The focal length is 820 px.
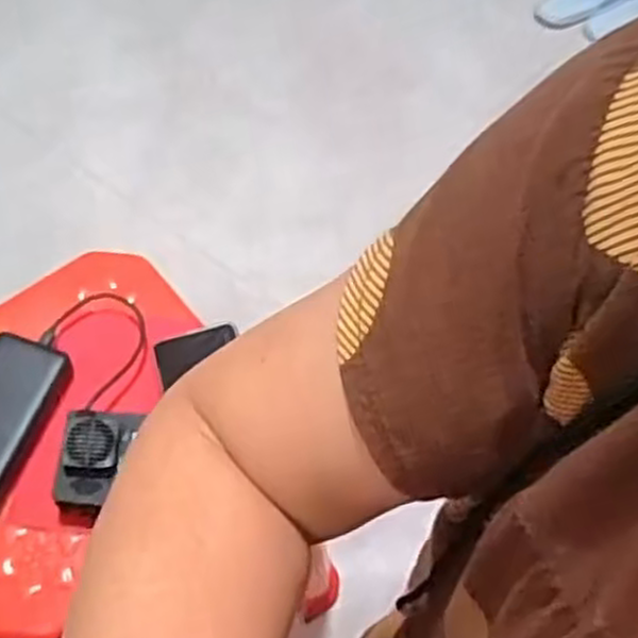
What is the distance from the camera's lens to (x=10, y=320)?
71.6 centimetres

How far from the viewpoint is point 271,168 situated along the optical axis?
4.954ft

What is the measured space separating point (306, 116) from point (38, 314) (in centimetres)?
100.2

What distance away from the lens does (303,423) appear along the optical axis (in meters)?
0.272

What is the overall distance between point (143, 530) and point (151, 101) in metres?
1.393

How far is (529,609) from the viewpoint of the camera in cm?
26.0

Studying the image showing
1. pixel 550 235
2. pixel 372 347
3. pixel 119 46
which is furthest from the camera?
pixel 119 46

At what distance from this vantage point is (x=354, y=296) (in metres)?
0.271

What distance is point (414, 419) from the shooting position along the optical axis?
0.838 ft

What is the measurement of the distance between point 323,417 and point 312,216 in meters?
1.124

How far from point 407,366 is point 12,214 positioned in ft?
3.883

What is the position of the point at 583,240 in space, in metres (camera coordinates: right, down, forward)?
(0.068, -0.021, 0.222)

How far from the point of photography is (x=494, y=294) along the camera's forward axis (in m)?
0.241

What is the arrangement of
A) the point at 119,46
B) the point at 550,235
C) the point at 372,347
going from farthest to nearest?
1. the point at 119,46
2. the point at 372,347
3. the point at 550,235

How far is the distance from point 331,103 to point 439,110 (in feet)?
0.719

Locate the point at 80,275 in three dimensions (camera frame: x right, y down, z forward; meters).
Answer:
(-0.223, -0.041, 0.740)

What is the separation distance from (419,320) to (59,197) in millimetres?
1192

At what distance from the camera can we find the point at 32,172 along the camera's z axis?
1.344m

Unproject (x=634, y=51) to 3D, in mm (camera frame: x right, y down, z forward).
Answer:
(83, -72, 227)

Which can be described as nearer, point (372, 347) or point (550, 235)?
point (550, 235)

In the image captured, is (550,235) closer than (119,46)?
Yes

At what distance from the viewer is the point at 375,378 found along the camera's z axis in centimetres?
25.7
